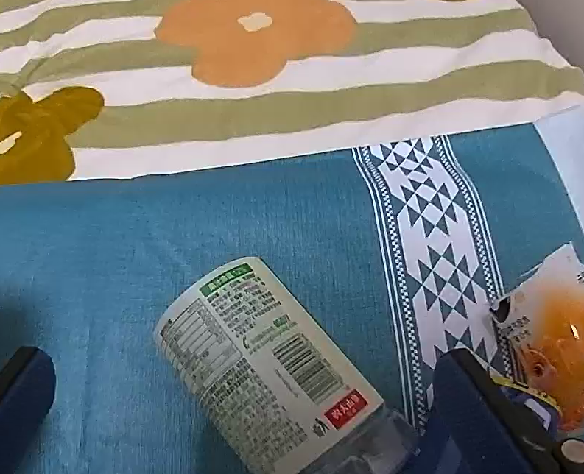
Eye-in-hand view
which is nearer, pixel (9, 277) or pixel (567, 324)
Reply in plain English.
Pixel (567, 324) is closer.

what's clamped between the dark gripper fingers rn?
nothing looks clamped

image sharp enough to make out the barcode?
Yes, the barcode's bars are visible, though the fine print is a bit soft.

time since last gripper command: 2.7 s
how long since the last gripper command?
2.7 s

So how far away from us is the spot seen at (275, 377) in this picture? Reply in plain English.
That's 6.0 inches.

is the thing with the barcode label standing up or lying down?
It's lying on its side.

Judging from the image, how far is the spot seen at (275, 377) from pixel (90, 262)? Reply in plain English.
About 5.7 inches, straight-line.

